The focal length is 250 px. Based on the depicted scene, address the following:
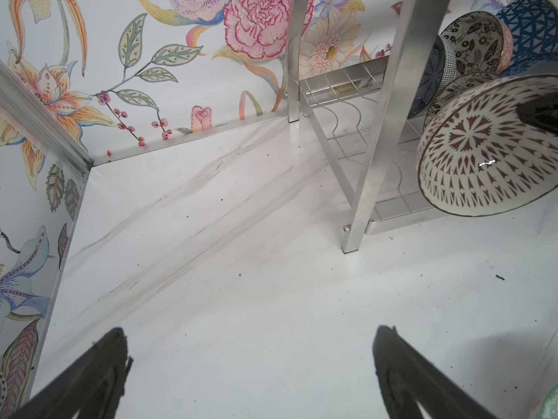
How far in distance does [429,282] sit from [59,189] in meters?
0.64

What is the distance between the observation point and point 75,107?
1.391 feet

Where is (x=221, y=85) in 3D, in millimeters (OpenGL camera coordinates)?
(-115, 228, -473)

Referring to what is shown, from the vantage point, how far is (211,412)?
0.894 feet

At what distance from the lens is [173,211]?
406 mm

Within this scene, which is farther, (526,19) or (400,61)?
(526,19)

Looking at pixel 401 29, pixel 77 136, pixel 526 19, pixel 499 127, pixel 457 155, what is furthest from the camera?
pixel 77 136

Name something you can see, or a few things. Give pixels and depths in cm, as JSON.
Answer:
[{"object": "white bowl", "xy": [493, 148], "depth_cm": 24.5}]

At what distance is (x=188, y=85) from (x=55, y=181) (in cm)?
31.7

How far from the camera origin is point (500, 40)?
1.269 ft

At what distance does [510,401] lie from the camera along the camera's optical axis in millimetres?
270

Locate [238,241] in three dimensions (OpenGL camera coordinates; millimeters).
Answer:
(-62, -44, -371)

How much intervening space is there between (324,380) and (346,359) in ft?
0.10

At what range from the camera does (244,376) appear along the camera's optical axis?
288mm

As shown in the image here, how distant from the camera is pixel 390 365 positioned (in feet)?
0.30

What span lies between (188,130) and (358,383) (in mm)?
502

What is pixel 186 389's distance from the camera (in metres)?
0.28

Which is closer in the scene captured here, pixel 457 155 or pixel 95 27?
pixel 457 155
